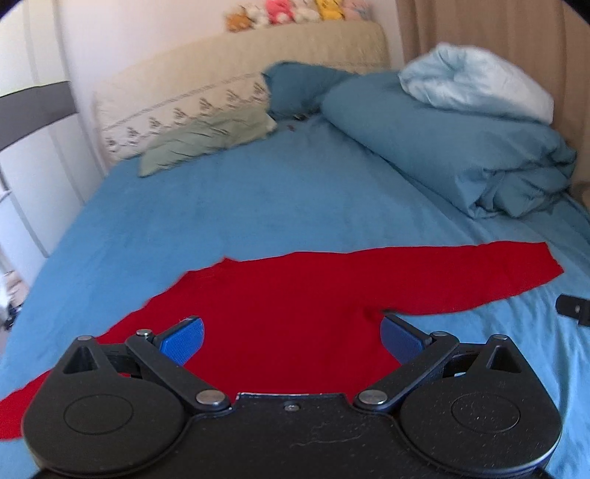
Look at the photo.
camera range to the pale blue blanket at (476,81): 41.2 cm
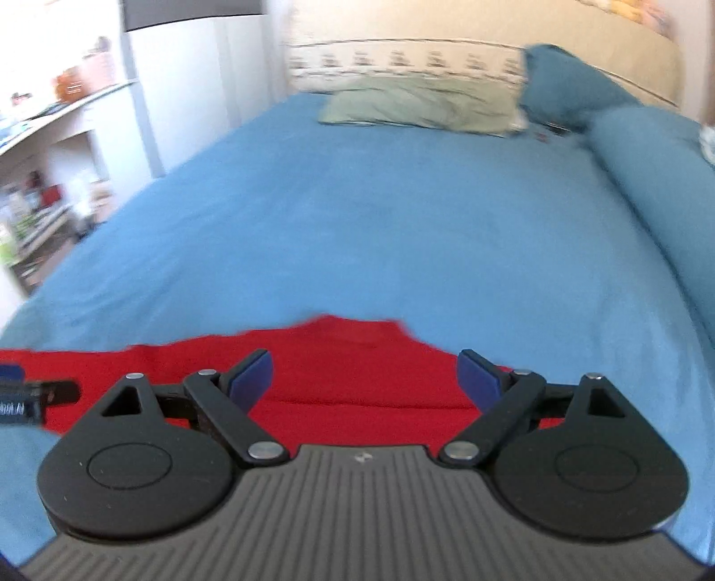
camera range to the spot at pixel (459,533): 3.8 cm
